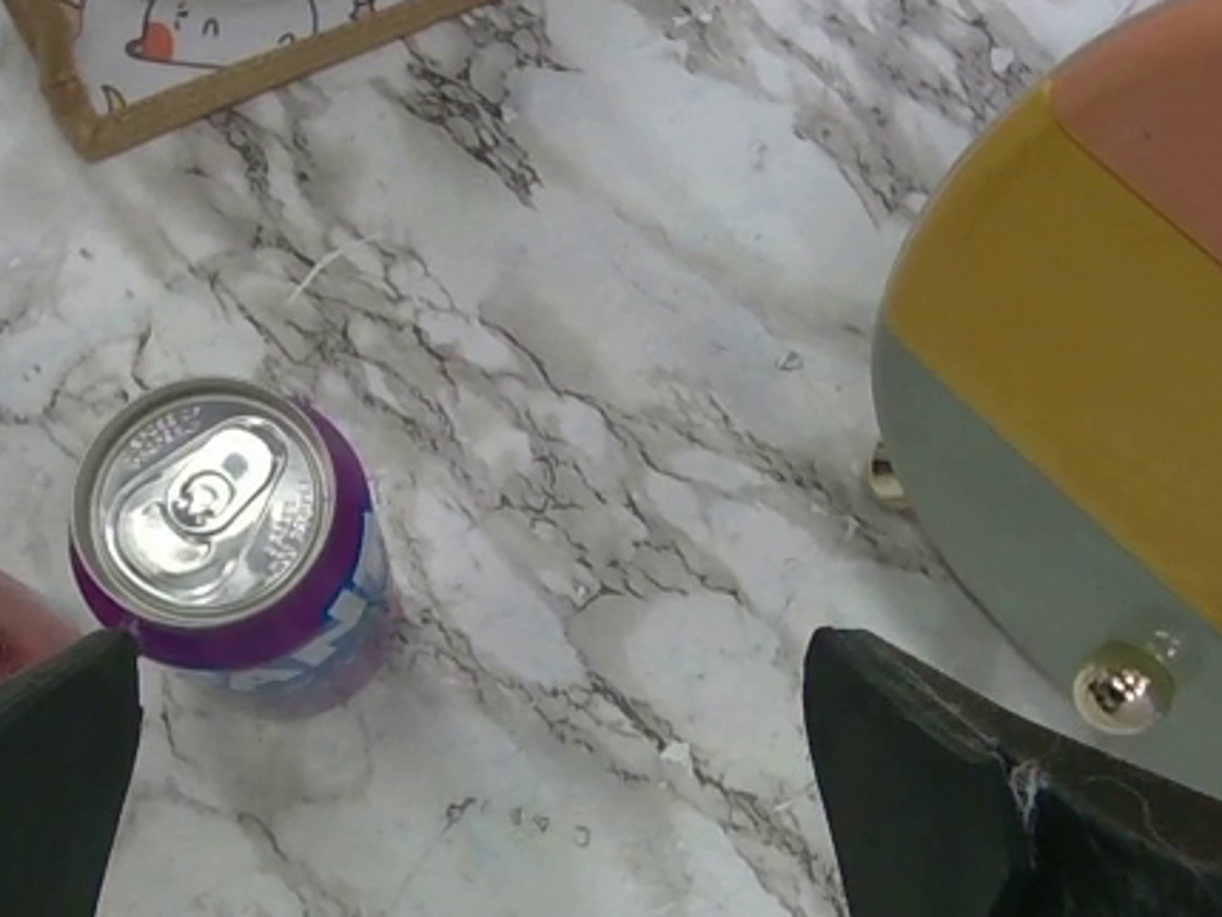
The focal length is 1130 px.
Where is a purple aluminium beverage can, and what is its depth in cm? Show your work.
Position in the image: (223, 528)
Opposite edges: (175, 664), (312, 414)
Span in the image = √((312 - 175)² + (664 - 414)²) = 285 px
Physical span ≈ 5.9 cm
Distance = focal length · physical span / span in the image = 1130 · 5.9 / 285 = 23.4 cm
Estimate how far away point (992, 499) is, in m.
0.282
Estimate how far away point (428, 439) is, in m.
0.356
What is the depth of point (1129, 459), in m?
0.234
